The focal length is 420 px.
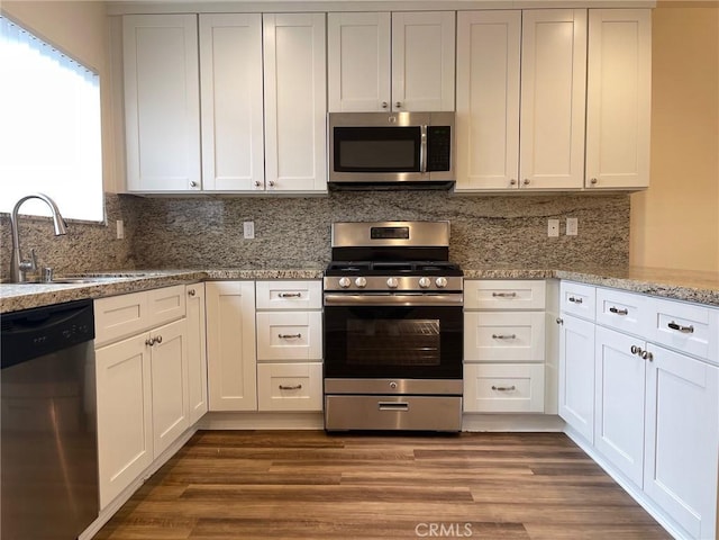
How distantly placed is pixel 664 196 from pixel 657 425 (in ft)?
6.07

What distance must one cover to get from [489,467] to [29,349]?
6.00 feet

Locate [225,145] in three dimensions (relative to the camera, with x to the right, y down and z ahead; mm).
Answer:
(-779, -720, 2441)

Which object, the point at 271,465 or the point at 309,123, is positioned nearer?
the point at 271,465

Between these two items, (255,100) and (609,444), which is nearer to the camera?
(609,444)

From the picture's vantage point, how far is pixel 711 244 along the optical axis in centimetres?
269

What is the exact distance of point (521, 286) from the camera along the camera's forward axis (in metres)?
2.27

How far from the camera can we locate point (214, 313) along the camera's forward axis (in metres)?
2.29

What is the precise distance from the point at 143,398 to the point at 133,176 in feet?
4.61

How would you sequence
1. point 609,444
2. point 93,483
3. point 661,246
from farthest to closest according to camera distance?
point 661,246
point 609,444
point 93,483

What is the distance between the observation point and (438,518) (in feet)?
5.17

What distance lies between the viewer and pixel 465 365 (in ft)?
7.53

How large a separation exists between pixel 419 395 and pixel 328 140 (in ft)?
4.92

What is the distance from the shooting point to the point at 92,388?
1.37 metres

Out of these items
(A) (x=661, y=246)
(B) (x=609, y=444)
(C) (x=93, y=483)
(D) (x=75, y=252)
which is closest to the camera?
(C) (x=93, y=483)

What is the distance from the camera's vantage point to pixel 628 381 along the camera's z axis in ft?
5.35

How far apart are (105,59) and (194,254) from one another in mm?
1216

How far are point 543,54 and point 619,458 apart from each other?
6.81 feet

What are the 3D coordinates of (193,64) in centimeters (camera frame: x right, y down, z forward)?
(-95, -117, 240)

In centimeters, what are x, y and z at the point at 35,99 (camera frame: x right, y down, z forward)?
(-152, -80, 198)

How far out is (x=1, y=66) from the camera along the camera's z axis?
5.86 feet

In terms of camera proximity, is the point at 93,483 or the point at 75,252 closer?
the point at 93,483

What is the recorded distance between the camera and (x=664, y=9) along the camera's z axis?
8.64 feet
